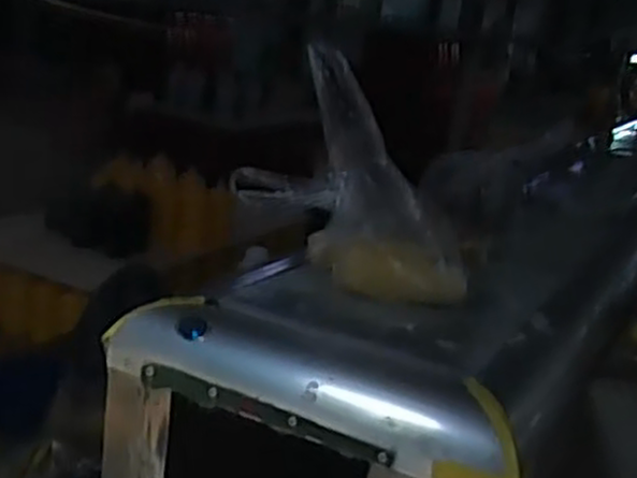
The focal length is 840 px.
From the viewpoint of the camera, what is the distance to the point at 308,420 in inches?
29.11

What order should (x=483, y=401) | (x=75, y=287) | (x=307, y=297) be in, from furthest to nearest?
1. (x=75, y=287)
2. (x=307, y=297)
3. (x=483, y=401)

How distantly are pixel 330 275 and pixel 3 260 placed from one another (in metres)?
1.307

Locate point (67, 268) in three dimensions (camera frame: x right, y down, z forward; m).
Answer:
(-0.614, 0.071, 2.024)

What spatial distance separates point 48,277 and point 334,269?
1246 millimetres

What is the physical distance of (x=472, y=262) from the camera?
1105 millimetres

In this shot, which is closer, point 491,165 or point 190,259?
point 491,165

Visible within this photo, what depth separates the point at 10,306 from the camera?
2021 mm

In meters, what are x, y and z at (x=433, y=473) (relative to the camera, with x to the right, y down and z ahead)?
(0.096, 0.196, 0.699)

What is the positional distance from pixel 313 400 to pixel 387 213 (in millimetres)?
236

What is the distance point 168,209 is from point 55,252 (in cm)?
39.0

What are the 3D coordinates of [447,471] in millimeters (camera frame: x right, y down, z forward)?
(107, 192, 693)

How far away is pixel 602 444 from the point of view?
89.4 centimetres

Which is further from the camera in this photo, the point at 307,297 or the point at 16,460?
the point at 16,460

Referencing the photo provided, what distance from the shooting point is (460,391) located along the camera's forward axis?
715mm

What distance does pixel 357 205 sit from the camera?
2.961 ft

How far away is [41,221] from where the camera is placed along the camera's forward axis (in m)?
2.193

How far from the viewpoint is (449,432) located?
2.271 feet

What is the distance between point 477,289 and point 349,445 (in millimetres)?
381

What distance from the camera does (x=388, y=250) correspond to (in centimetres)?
89.4

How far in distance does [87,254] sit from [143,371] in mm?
1309

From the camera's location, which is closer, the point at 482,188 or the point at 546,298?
the point at 546,298

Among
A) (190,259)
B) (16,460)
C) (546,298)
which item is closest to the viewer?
(546,298)
